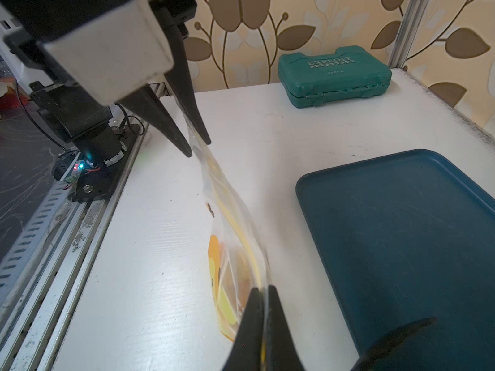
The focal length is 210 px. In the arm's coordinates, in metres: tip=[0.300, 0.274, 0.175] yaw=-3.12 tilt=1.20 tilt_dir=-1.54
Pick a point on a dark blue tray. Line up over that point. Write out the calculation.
Dark blue tray: at (425, 250)
Going straight down, the gripper lands at: (266, 347)
Offset right in the image ≈ 0.202 m
Offset up in the image ≈ 0.092 m
Image right, in the arm's axes = (cos(yaw), sin(yaw)) = (cos(-3.12), sin(-3.12)) = (-1.000, -0.022)
Image up, in the arm's axes = (-sin(yaw), cos(yaw)) = (0.022, -1.000)
Move = offset right × image right + offset up × image up = 0.202 × (-1.000, -0.022) + 0.092 × (0.022, -1.000) = (-0.200, -0.096) m
New position = tip + move = (0.300, 0.274) + (-0.200, -0.096) = (0.100, 0.178) m
Distance to move = √((-0.200)² + (-0.096)²) = 0.222 m
Lined up already (within 0.02 m)? 0.222 ≥ 0.02, so no
